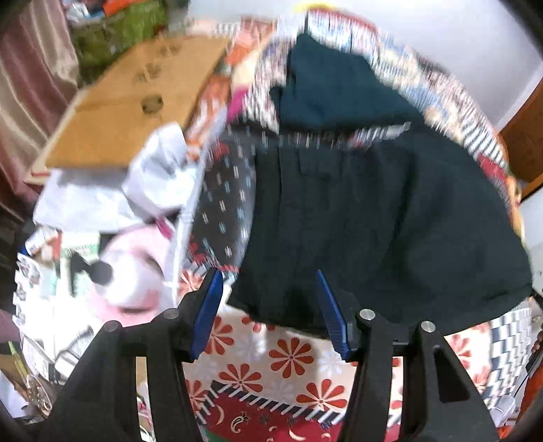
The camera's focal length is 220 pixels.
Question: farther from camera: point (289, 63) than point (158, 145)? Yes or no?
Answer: yes

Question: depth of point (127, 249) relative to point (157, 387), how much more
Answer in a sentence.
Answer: Along the depth axis, point (127, 249) lies beyond point (157, 387) by 10 inches.

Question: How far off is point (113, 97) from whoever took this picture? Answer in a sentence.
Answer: From where the picture was taken, point (113, 97) is about 13 inches away.

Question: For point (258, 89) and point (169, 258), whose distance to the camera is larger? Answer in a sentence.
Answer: Comparing how far point (258, 89) and point (169, 258) are from the camera, the farther is point (258, 89).

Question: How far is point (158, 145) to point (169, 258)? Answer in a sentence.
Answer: The distance separating point (158, 145) and point (169, 258) is roughly 6 inches.

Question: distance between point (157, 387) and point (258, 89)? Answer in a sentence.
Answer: The estimated distance from point (258, 89) to point (157, 387) is 14 inches.

